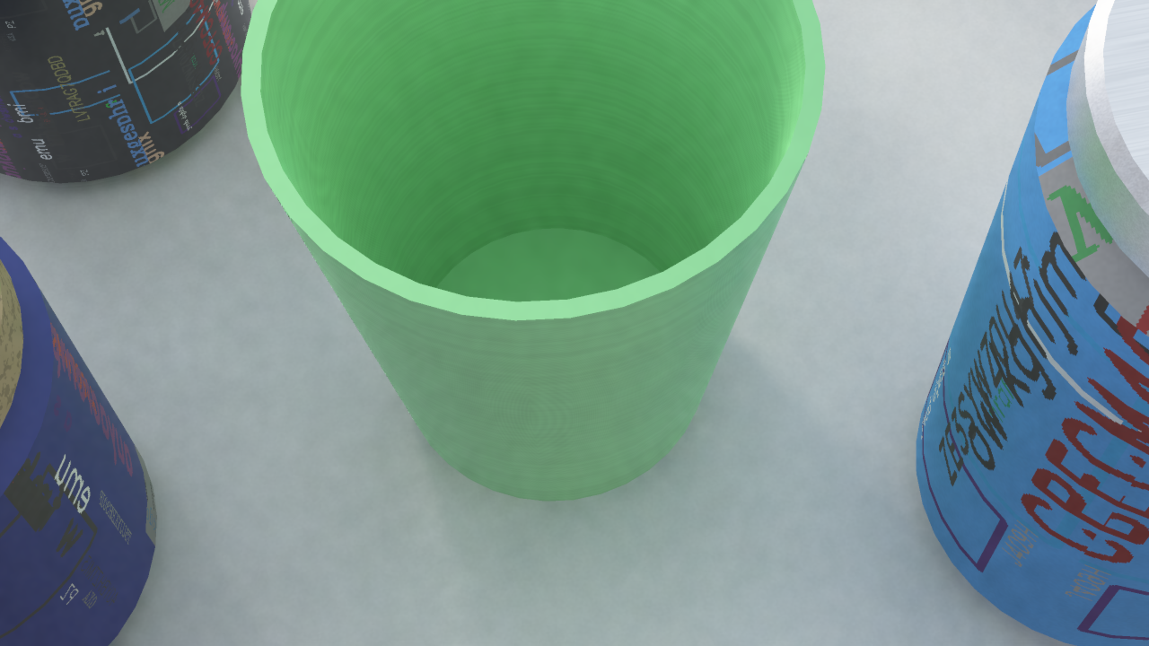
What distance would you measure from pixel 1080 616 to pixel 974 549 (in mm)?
22

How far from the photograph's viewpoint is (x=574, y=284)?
1.271ft

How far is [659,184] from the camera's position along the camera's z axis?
36.7cm

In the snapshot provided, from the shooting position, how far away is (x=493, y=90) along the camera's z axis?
35.4 centimetres

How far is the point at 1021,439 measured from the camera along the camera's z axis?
0.299 metres

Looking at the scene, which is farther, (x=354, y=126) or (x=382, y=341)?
(x=354, y=126)

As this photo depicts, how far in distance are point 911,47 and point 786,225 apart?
0.054 meters

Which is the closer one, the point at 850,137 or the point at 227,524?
the point at 227,524

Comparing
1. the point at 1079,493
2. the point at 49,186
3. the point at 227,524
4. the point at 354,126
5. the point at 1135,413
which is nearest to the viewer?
the point at 1135,413

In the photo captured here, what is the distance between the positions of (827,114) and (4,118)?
0.570 feet

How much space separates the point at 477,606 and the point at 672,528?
0.041 metres

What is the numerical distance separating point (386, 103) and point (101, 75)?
0.067 metres

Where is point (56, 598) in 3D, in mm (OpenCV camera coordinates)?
(-90, 48, 323)

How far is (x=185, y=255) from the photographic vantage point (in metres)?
0.397

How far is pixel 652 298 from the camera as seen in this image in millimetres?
269

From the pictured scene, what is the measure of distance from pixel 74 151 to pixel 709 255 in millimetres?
172

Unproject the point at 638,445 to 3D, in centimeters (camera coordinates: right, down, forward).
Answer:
(1.2, 2.3, 34.7)

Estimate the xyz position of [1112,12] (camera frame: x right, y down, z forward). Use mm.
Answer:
(72, -41, 248)

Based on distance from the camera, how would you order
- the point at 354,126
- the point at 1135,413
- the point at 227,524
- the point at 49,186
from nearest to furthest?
the point at 1135,413 < the point at 354,126 < the point at 227,524 < the point at 49,186

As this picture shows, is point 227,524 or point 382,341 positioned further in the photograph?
point 227,524

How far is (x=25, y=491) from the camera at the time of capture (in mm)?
294

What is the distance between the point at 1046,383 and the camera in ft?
0.921

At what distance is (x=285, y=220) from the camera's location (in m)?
0.400
